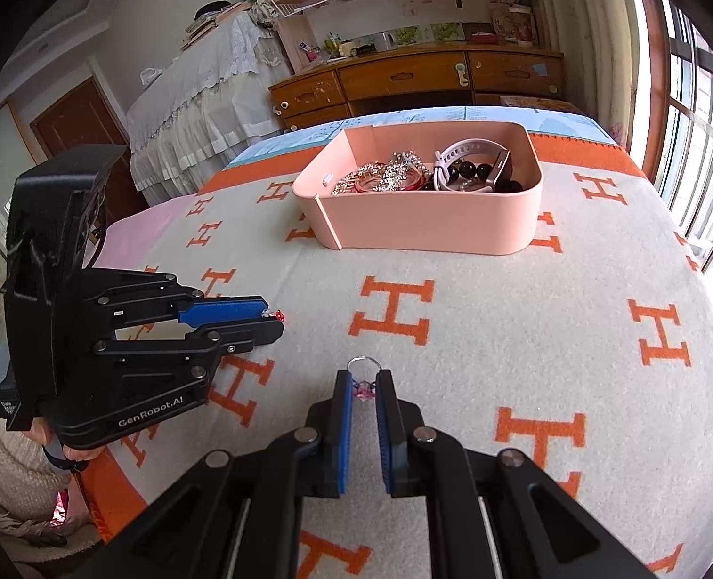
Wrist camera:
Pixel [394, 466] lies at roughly 2.7 inches from the camera.
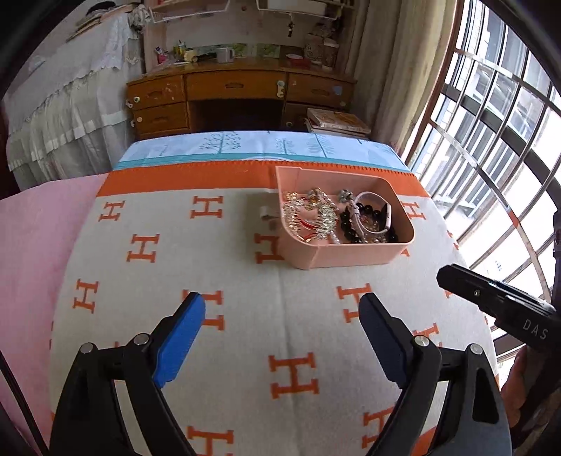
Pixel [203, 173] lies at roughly 13.3 inches from the camera.
